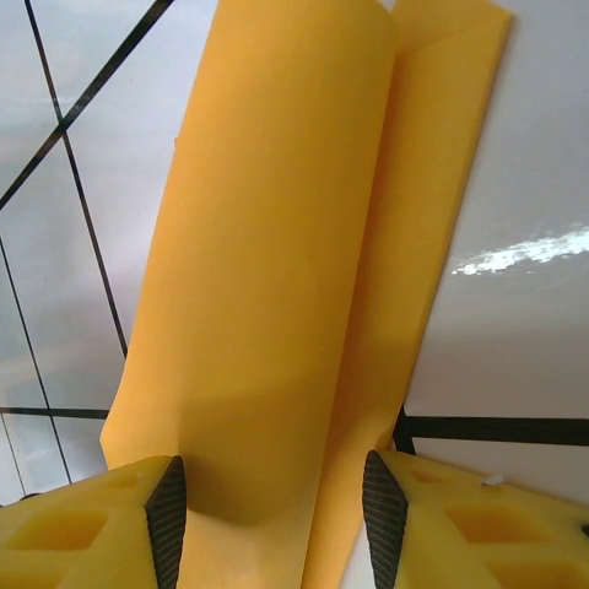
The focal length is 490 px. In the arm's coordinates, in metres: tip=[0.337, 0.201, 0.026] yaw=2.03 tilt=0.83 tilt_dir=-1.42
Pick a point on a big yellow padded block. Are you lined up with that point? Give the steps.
Big yellow padded block: pixel (228, 385)
Spot straight below the gripper: (275, 478)
Error right in the picture ~ -0.006 m
Error up in the picture ~ 0.019 m
Picture right, in the arm's axes = (cos(yaw), sin(yaw)) = (cos(2.03), sin(2.03)) = (-0.443, 0.896)
Picture up, in the arm's axes = (-sin(yaw), cos(yaw)) = (-0.896, -0.443)
Move = error right * picture right + error up * picture up = -0.006 * (-0.443, 0.896) + 0.019 * (-0.896, -0.443) = (-0.014, -0.014) m
Goal = tip + move = (0.337, 0.201) + (-0.014, -0.014) = (0.323, 0.187) m
Length of the move = sqrt((-0.014)**2 + (-0.014)**2) = 0.01980 m
Lined up (within 0.02 m)? 0.01980 < 0.02, so yes
